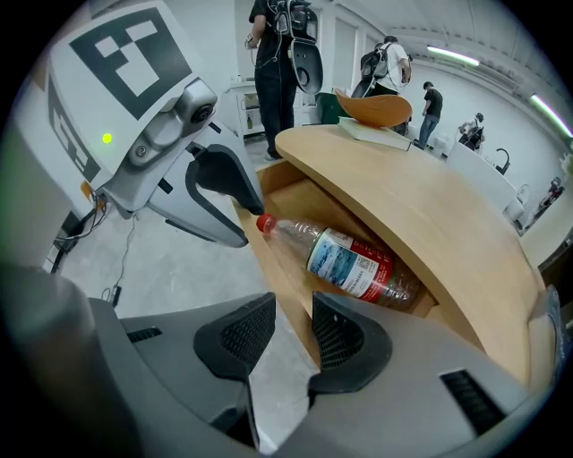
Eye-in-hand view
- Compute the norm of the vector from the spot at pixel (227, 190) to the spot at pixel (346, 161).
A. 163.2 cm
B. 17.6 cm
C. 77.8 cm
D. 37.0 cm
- B. 17.6 cm
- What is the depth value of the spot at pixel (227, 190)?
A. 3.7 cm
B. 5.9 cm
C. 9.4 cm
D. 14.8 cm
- D. 14.8 cm
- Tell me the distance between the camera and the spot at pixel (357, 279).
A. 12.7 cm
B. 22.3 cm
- A. 12.7 cm
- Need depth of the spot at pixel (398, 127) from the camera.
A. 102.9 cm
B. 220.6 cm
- B. 220.6 cm
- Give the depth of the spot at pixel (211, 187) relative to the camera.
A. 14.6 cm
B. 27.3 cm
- A. 14.6 cm
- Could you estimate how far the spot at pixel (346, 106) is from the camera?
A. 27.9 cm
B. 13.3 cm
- A. 27.9 cm
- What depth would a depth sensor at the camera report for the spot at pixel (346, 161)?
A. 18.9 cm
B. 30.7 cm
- A. 18.9 cm
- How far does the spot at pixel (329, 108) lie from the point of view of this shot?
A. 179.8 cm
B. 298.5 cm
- A. 179.8 cm
